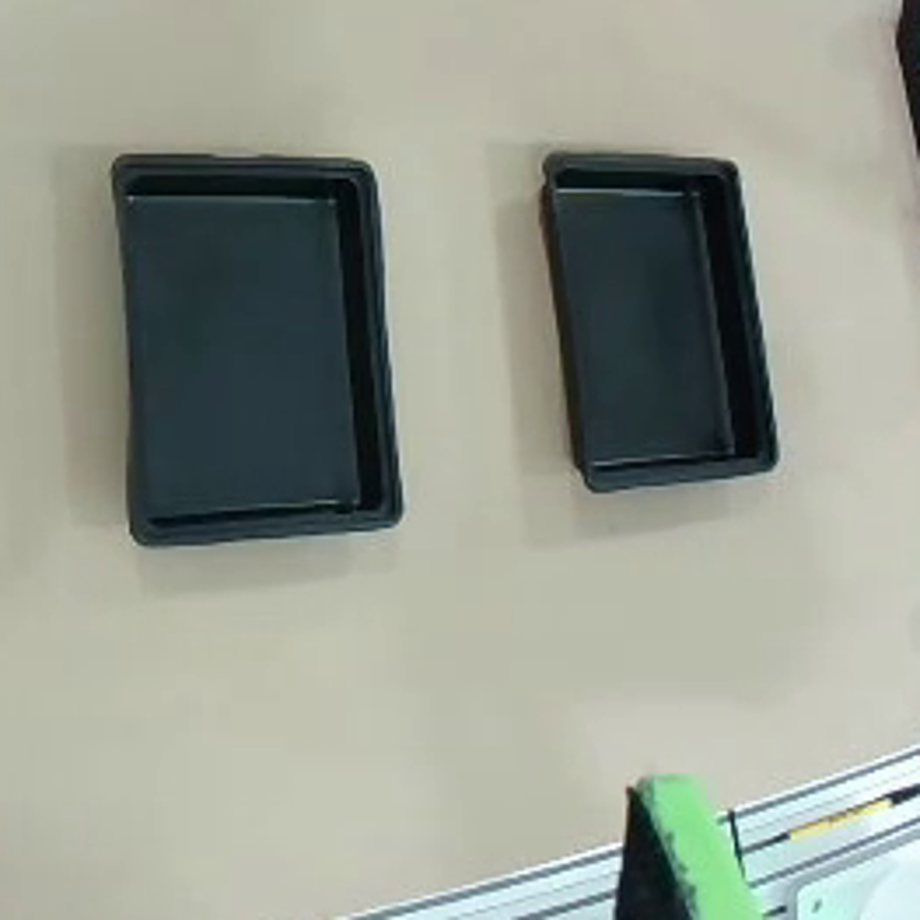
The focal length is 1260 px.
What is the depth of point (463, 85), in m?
0.698
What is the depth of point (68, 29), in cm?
62.9
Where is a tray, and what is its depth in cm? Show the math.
Position in the image: (253, 253)
Edge pixels: (249, 157), (266, 538)
Apparent size = √((266 − 249)² + (538 − 157)²) = 381 px
True size ≈ 19.1 cm
Depth = focal length × true size ÷ apparent size = 1260 × 19.1 ÷ 381 = 63.2 cm
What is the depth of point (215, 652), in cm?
62.7
